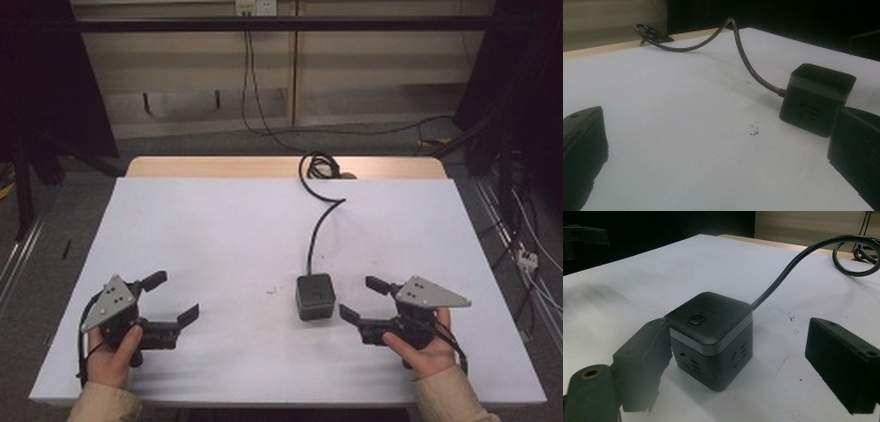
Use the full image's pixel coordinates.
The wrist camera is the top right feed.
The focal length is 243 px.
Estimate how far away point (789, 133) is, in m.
0.262
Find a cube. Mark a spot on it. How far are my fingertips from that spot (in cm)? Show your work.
Where the fingertips would meet: at (714, 114), depth ~ 11.2 cm
Cube: at (818, 97), depth ~ 24.7 cm
Ahead = object depth - fingertip depth = 24.7 - 11.2 = 13.5 cm
Right of the fingertips ~ 11.9 cm
Down from the fingertips ~ -0.9 cm
Straight-line distance = sqrt(ahead**2 + right**2 + down**2) = sqrt(13.5**2 + 11.9**2 + (-0.9)**2) = 18.0 cm
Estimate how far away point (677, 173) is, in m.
0.199
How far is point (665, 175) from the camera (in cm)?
19.6
